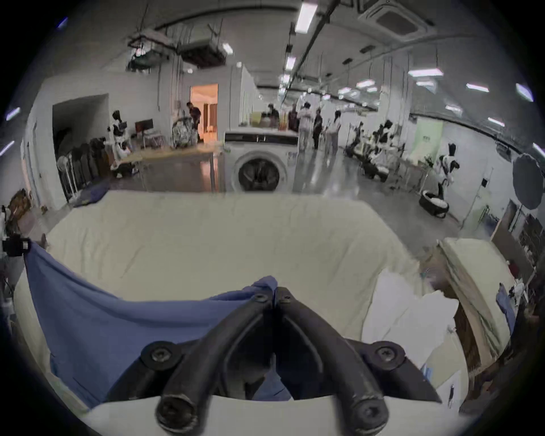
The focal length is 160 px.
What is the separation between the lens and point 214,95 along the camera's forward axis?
461.2cm

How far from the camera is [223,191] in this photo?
137.9 cm

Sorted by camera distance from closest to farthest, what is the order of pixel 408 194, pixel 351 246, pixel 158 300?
pixel 158 300 < pixel 351 246 < pixel 408 194

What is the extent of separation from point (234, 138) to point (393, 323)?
4.461 ft

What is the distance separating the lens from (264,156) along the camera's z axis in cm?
120.9

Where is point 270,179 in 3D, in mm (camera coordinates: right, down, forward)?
(-20, -331, 1347)

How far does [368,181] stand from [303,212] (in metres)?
3.510

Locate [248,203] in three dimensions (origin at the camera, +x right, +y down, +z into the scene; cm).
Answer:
(-11.0, -6.7, 73.6)

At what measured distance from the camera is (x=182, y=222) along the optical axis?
0.579 m

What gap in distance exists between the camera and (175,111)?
4188 millimetres

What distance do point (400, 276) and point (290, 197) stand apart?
24.00 inches

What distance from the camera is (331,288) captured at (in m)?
0.390

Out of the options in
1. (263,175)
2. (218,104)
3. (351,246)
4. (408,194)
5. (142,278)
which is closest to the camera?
(142,278)

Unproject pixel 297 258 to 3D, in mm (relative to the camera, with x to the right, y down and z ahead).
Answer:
(77, 123, 478)

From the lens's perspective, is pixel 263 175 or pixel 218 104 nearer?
pixel 263 175

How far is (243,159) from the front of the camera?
1.221m

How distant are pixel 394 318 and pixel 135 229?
927mm

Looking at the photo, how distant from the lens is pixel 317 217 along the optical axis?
2.231 feet

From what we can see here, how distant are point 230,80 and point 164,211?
20.404ft

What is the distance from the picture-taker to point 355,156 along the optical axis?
5.465m

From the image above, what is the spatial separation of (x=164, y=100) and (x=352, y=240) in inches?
261.26

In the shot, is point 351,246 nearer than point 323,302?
No

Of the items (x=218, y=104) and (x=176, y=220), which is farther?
(x=218, y=104)
